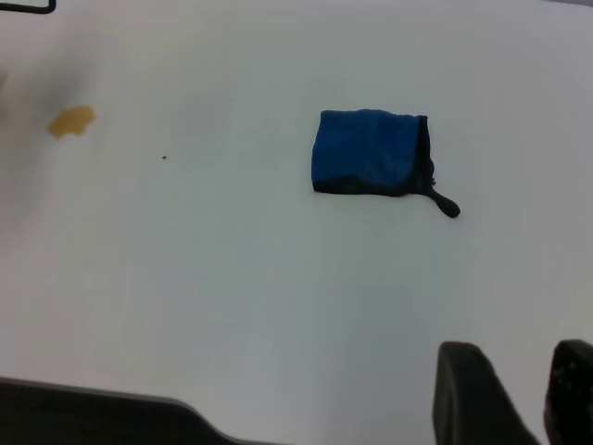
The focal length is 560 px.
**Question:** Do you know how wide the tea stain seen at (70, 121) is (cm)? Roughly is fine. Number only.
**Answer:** 5

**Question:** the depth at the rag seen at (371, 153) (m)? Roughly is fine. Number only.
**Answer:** 0.59

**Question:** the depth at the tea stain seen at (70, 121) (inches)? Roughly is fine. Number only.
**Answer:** 24

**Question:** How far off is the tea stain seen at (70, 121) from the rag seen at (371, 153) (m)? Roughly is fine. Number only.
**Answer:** 0.33

